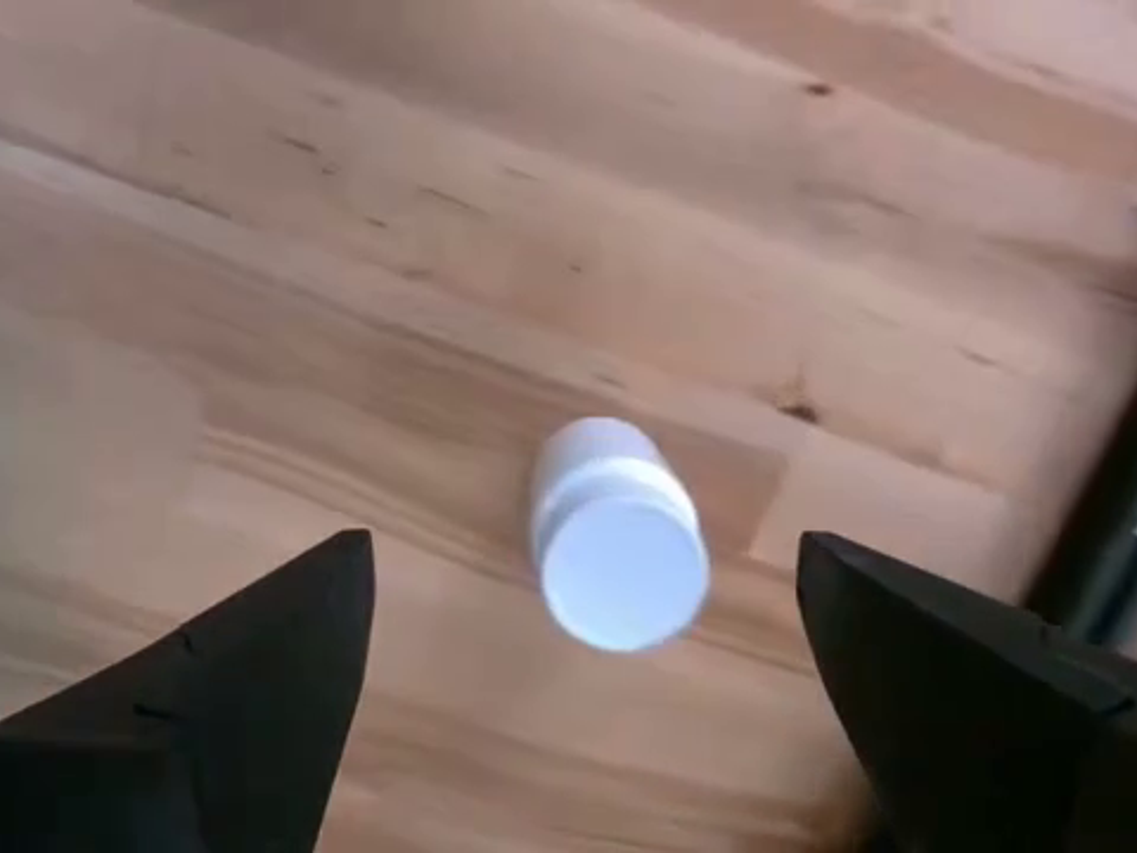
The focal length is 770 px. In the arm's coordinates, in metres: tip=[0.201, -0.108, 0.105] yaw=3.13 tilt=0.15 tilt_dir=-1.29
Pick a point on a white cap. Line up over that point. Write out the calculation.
White cap: pixel (619, 548)
Where the gripper would land: (587, 453)
Error right in the picture ≈ 0.006 m
Error up in the picture ≈ -0.014 m
Picture right, in the arm's axes = (cos(yaw), sin(yaw)) = (cos(3.13), sin(3.13)) = (-1.000, 0.012)
Picture up, in the arm's axes = (-sin(yaw), cos(yaw)) = (-0.012, -1.000)
Move = error right × picture right + error up × picture up = 0.006 × (-1.000, 0.012) + (-0.014) × (-0.012, -1.000) = (-0.006, 0.014) m
New position = tip + move = (0.201, -0.108) + (-0.006, 0.014) = (0.195, -0.094) m
Length of the move = √((-0.006)² + 0.014²) = 0.015 m
Lined up to begin with (within 0.02 m)? 0.015 < 0.02, so yes
